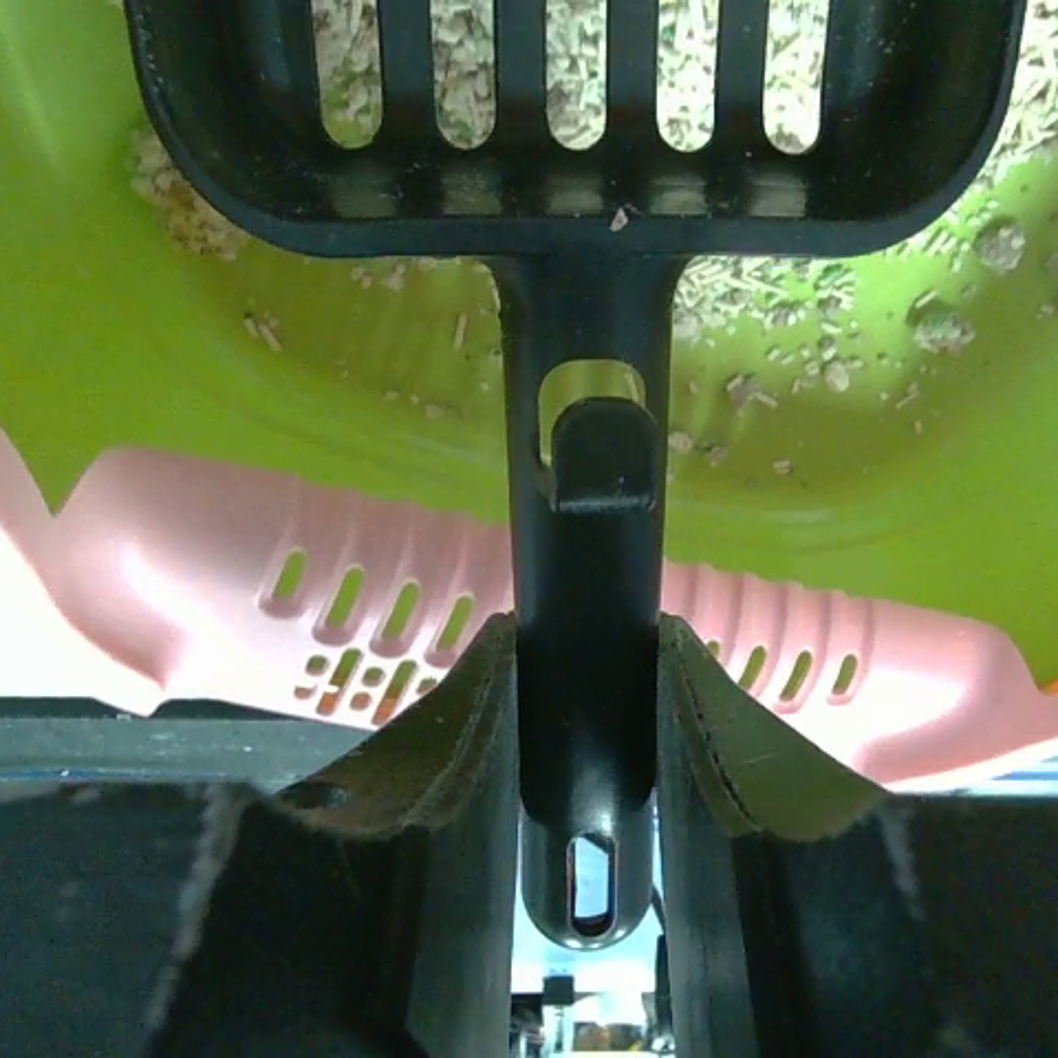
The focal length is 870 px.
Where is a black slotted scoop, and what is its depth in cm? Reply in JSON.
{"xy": [585, 236], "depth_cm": 9.8}
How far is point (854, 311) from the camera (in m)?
0.230
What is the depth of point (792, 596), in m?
0.208
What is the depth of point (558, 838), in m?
0.135
